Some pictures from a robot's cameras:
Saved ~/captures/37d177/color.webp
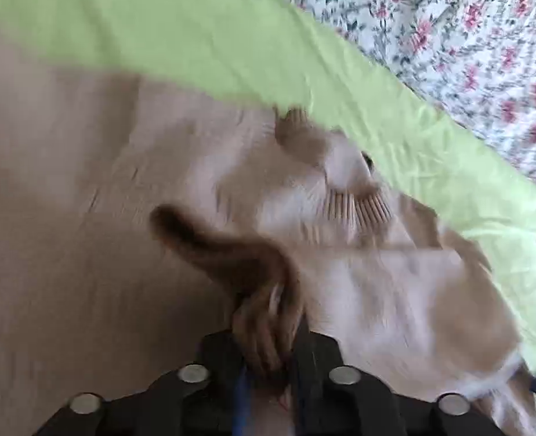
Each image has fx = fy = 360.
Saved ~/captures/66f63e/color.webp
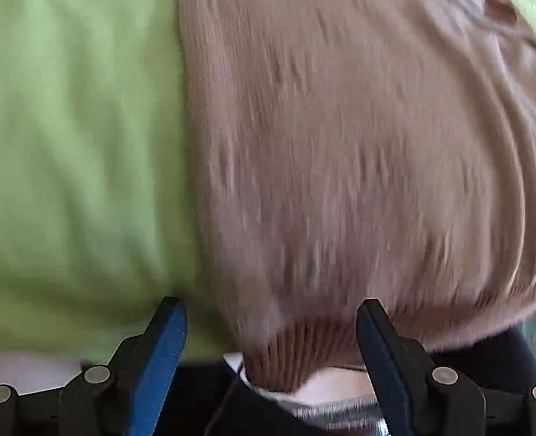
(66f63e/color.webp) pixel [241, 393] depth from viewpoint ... 0.28m.
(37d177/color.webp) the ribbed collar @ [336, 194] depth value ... 0.28m.
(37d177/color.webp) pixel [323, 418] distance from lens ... 0.07m.
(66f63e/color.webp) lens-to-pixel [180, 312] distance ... 0.11m.
